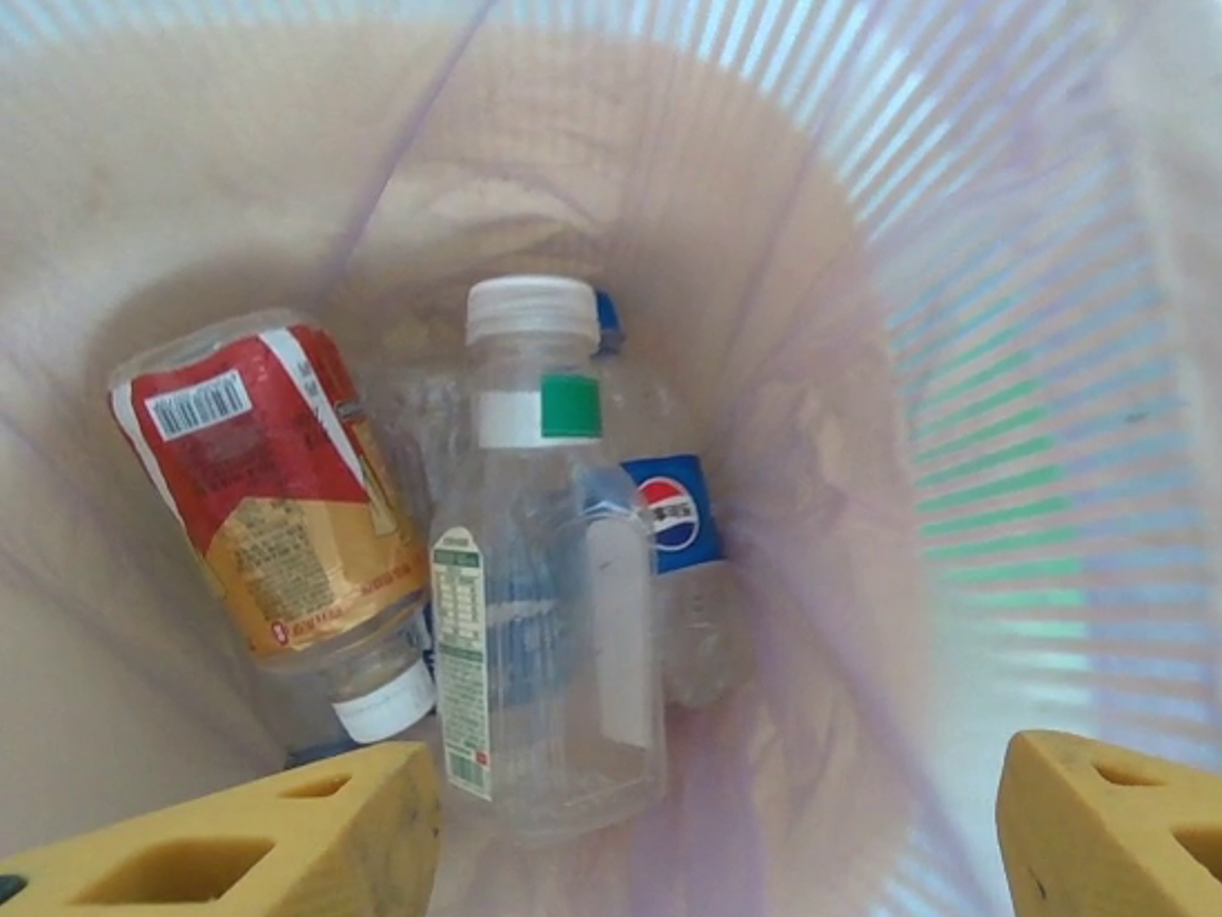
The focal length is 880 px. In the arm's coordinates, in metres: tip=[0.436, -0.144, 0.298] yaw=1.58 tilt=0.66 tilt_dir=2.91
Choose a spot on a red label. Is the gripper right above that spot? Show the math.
Red label: at (265, 488)
Going straight down, the gripper lands at: (612, 682)
Gap right in the picture ≈ -0.098 m
Gap up in the picture ≈ 0.055 m
Picture right, in the arm's axes = (cos(yaw), sin(yaw)) = (cos(1.58), sin(1.58)) = (-0.009, 1.000)
Picture up, in the arm's axes = (-sin(yaw), cos(yaw)) = (-1.000, -0.009)
Move = gap right × picture right + gap up × picture up = -0.098 × (-0.009, 1.000) + 0.055 × (-1.000, -0.009) = (-0.054, -0.098) m
Goal = tip + move = (0.436, -0.144) + (-0.054, -0.098) = (0.382, -0.242) m
Distance to move = √((-0.054)² + (-0.098)²) = 0.112 m
Lined up (within 0.02 m)? 0.112 ≥ 0.02, so no
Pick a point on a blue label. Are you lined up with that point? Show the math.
Blue label: at (666, 517)
Going straight down, the gripper lands at: (612, 682)
Gap right in the picture ≈ 0.020 m
Gap up in the picture ≈ 0.054 m
Picture right, in the arm's axes = (cos(yaw), sin(yaw)) = (cos(1.58), sin(1.58)) = (-0.009, 1.000)
Picture up, in the arm's axes = (-sin(yaw), cos(yaw)) = (-1.000, -0.009)
Move = gap right × picture right + gap up × picture up = 0.020 × (-0.009, 1.000) + 0.054 × (-1.000, -0.009) = (-0.054, 0.020) m
Goal = tip + move = (0.436, -0.144) + (-0.054, 0.020) = (0.382, -0.124) m
Distance to move = √((-0.054)² + 0.020²) = 0.058 m
Lined up (within 0.02 m)? 0.058 ≥ 0.02, so no
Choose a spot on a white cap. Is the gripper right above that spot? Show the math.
White cap: at (533, 308)
Going straight down, the gripper lands at: (612, 682)
Gap right in the picture ≈ -0.026 m
Gap up in the picture ≈ 0.110 m
Picture right, in the arm's axes = (cos(yaw), sin(yaw)) = (cos(1.58), sin(1.58)) = (-0.009, 1.000)
Picture up, in the arm's axes = (-sin(yaw), cos(yaw)) = (-1.000, -0.009)
Move = gap right × picture right + gap up × picture up = -0.026 × (-0.009, 1.000) + 0.110 × (-1.000, -0.009) = (-0.110, -0.027) m
Goal = tip + move = (0.436, -0.144) + (-0.110, -0.027) = (0.326, -0.171) m
Distance to move = √((-0.110)² + (-0.027)²) = 0.113 m
Lined up (within 0.02 m)? 0.113 ≥ 0.02, so no
